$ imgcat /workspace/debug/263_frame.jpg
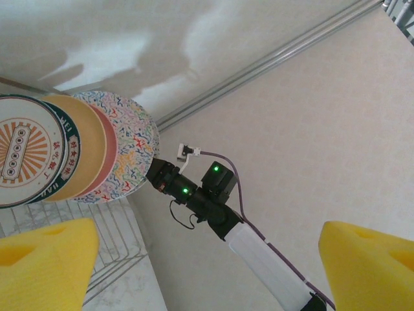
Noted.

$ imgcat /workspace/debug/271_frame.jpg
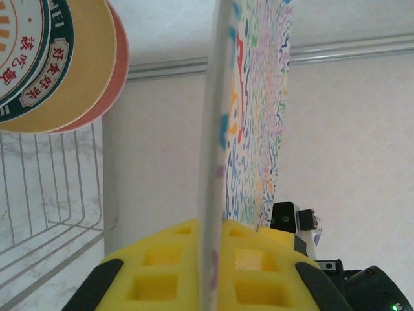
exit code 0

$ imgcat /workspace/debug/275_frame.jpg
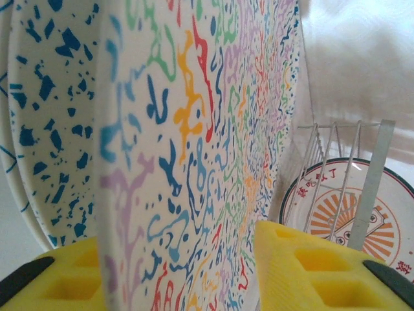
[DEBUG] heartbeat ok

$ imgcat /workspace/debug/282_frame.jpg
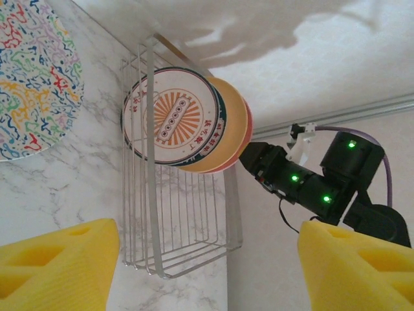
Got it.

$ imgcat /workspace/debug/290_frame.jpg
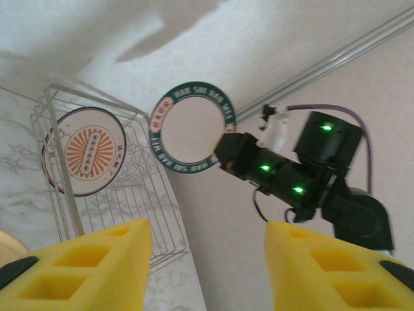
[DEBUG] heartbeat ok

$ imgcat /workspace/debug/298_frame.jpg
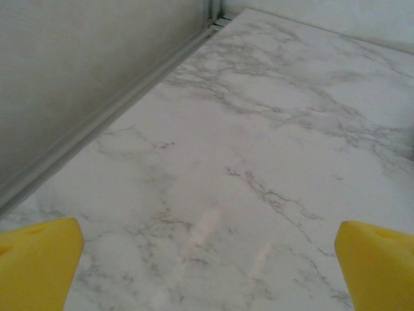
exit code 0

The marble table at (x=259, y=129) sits 28.5 cm from the camera.
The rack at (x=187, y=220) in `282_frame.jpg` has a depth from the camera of 61.4 cm.
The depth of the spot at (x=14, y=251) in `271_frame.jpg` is 36.9 cm.
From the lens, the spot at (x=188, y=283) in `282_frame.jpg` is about 57.9 cm away.
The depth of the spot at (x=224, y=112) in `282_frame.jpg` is 45.9 cm.
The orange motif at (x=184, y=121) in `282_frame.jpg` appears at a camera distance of 44.9 cm.
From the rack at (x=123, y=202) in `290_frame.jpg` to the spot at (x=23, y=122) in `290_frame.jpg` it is 28.5 cm.
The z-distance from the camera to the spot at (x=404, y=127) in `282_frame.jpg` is 69.0 cm.
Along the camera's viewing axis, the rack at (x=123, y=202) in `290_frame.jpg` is 65.8 cm out.
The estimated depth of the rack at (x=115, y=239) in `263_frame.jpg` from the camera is 66.2 cm.
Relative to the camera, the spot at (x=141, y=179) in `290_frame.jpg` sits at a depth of 75.8 cm.
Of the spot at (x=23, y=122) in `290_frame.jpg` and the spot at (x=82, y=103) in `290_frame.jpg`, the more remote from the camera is the spot at (x=82, y=103) in `290_frame.jpg`.
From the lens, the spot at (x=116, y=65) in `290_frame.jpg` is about 54.9 cm away.
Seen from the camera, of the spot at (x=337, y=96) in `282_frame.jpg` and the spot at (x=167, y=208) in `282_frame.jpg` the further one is the spot at (x=337, y=96) in `282_frame.jpg`.
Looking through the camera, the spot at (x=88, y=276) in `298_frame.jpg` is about 19.4 cm away.
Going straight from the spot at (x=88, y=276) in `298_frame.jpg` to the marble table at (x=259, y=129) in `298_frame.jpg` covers 21.5 cm.
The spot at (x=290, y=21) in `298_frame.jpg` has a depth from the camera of 43.4 cm.
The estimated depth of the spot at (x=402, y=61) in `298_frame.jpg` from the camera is 36.6 cm.
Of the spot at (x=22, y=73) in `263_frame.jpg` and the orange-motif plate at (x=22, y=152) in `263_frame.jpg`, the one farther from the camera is the spot at (x=22, y=73) in `263_frame.jpg`.
